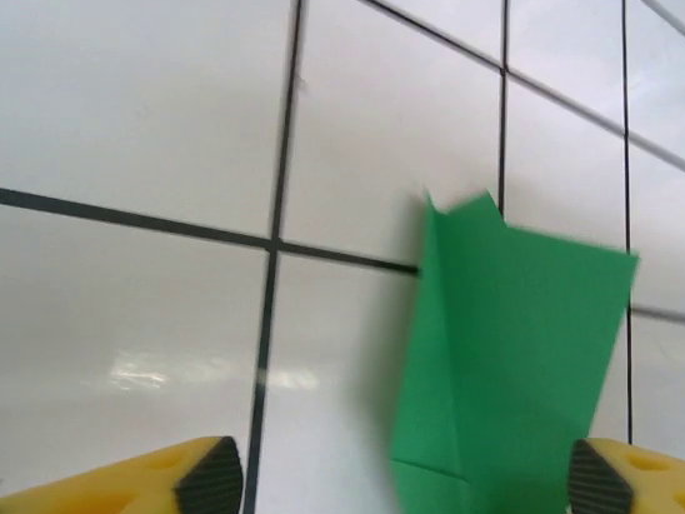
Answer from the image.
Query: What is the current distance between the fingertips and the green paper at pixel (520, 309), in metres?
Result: 0.096m.
